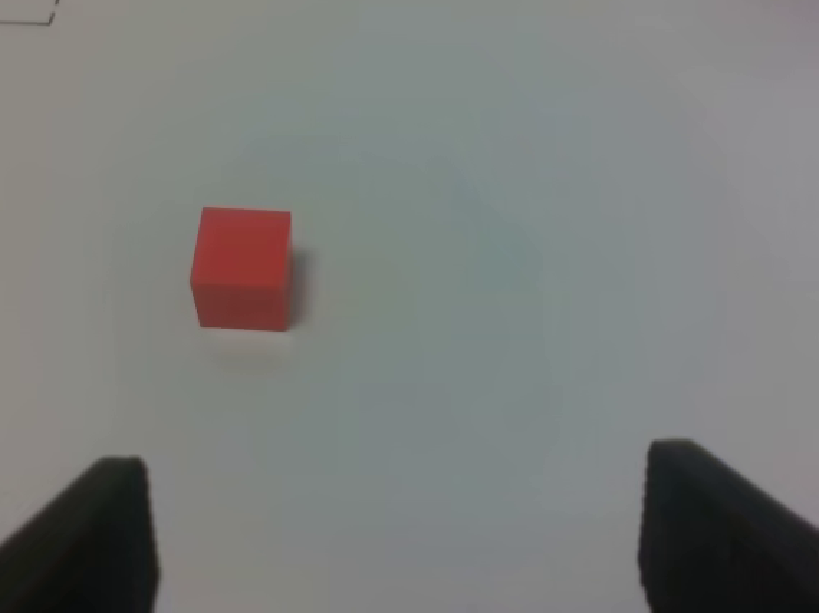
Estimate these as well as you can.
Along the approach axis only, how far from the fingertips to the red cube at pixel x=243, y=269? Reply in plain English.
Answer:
Measured along the approach axis, the fingertips are short of the red cube at pixel x=243, y=269 by 0.249 metres.
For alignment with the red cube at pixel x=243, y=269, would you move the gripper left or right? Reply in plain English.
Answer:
The red cube at pixel x=243, y=269 is positioned to the gripper's left.
